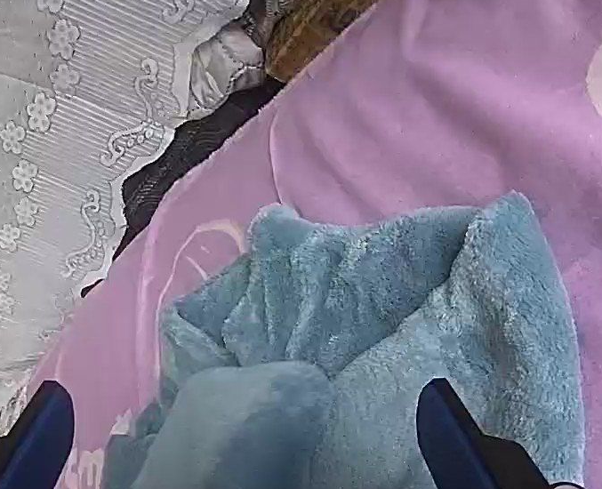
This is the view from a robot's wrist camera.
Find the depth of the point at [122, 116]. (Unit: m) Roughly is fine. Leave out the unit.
0.59
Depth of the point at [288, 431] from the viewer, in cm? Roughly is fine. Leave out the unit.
22
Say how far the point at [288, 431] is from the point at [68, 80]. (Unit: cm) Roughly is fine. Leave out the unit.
49
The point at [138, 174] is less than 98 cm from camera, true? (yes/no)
yes
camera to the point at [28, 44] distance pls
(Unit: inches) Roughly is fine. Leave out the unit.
20
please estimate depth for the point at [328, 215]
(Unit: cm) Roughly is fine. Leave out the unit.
31
